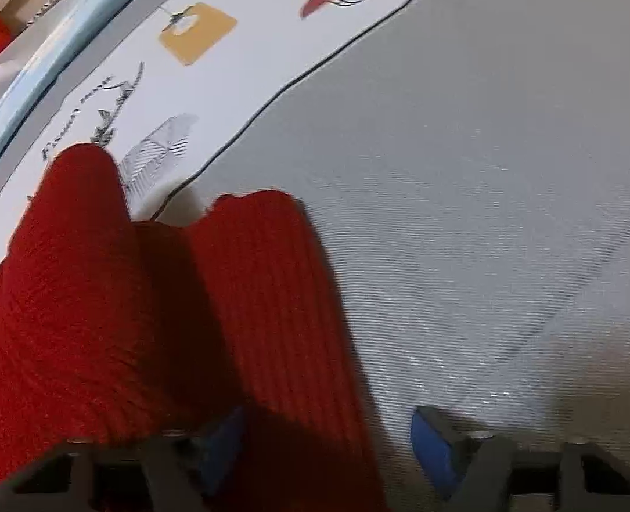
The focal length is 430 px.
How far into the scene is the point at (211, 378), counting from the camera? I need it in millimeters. 152 millimeters
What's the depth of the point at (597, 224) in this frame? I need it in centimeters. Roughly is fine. 14 centimeters
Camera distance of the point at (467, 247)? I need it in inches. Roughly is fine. 6 inches
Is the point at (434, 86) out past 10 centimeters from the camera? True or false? true
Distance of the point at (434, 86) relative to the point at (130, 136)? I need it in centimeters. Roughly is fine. 23 centimeters
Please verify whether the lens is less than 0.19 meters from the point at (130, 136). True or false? false
